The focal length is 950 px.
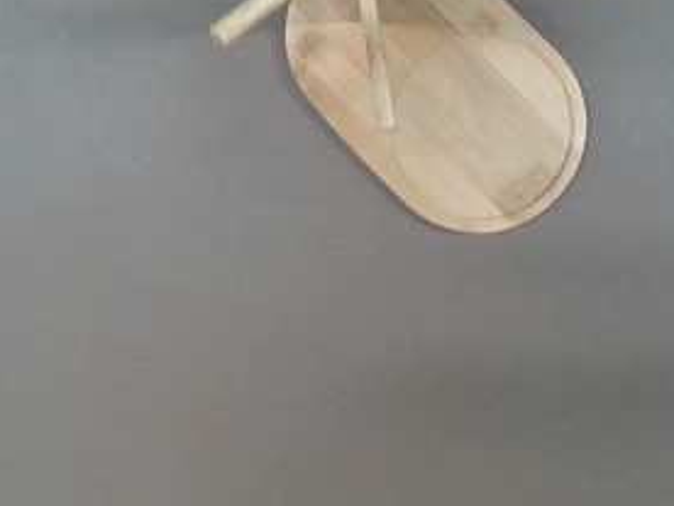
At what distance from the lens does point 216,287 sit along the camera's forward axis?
636mm

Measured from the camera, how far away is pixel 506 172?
0.63 m

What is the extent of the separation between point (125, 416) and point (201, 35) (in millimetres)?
262

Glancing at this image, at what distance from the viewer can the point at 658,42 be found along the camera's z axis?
24.99 inches

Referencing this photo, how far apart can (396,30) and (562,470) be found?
1.045 ft

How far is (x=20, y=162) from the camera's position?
622 mm

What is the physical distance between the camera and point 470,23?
617mm

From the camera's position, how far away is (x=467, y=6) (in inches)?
24.26

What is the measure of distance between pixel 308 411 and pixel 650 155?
286mm

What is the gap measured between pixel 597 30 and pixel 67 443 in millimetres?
451

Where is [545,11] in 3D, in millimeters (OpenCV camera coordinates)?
(135, -158, 629)

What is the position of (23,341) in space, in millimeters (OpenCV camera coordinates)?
(-215, 60, 633)

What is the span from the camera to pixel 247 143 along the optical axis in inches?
24.74

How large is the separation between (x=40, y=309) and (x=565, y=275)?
35.5 cm

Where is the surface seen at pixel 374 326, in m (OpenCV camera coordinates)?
(0.025, 0.050, 0.644)

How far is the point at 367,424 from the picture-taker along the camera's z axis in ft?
2.13

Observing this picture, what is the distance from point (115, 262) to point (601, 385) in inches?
13.40

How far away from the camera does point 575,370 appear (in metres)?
0.65
